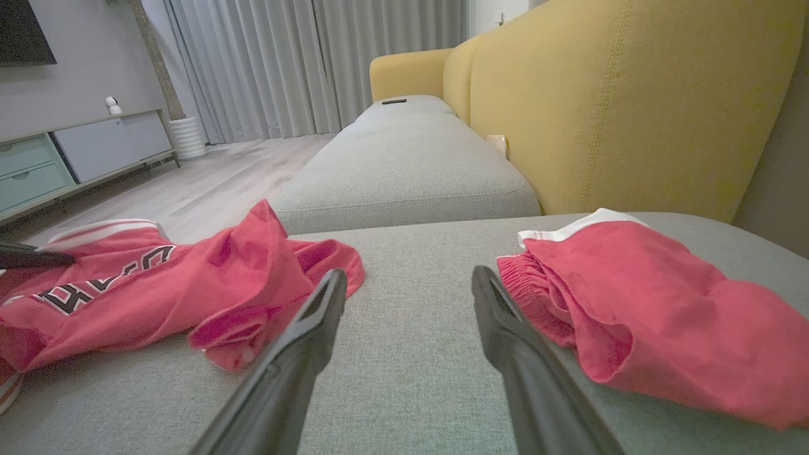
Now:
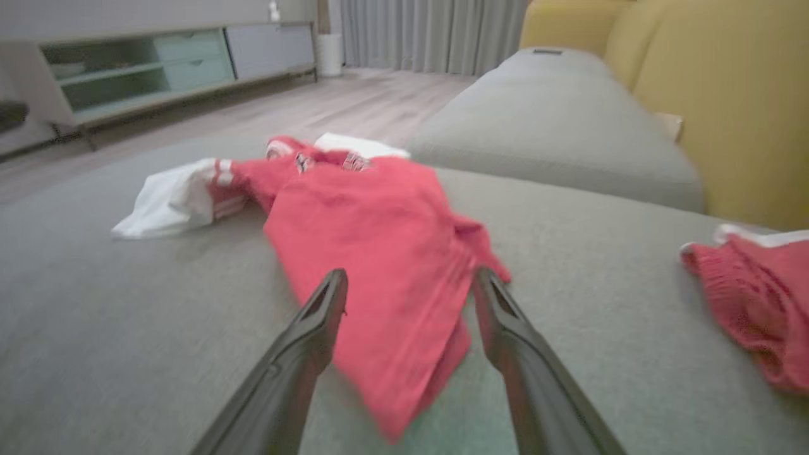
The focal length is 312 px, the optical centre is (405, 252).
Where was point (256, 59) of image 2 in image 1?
[99, 157]
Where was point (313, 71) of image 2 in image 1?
[173, 156]
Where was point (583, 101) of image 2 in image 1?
[424, 139]
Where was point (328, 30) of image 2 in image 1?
[182, 114]
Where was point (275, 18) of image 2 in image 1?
[117, 111]
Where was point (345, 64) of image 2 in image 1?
[209, 144]
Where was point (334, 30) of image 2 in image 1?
[188, 113]
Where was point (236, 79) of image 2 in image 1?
[78, 183]
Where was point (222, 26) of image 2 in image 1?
[49, 131]
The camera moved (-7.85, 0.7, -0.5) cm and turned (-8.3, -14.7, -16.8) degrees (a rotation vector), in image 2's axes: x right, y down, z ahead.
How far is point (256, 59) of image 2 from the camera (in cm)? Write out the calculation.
Match in image 1: (99, 157)
Lens distortion: too large to triangulate
Estimated depth ≈ 223.7 cm
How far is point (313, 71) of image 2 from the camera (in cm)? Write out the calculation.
Match in image 1: (173, 156)
Lens distortion: small
Corrected for the turn = (173, 156) rotated by (8.3, 14.7, 16.8) degrees = (307, 71)
Parallax in x = 307 − 313 = -6 px, too small to triangulate
Estimated depth ≈ 290.2 cm
